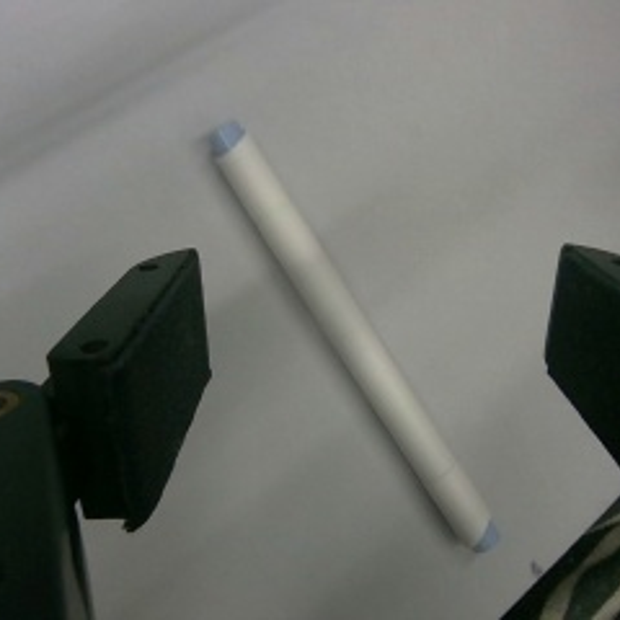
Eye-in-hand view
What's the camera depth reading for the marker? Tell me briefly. The range from the camera to the marker is 16.6 centimeters.
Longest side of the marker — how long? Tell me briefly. Taking its longest dimension, the marker measures about 14.9 centimeters.
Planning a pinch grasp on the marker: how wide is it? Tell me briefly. For the marker, the width is 1.2 centimeters.
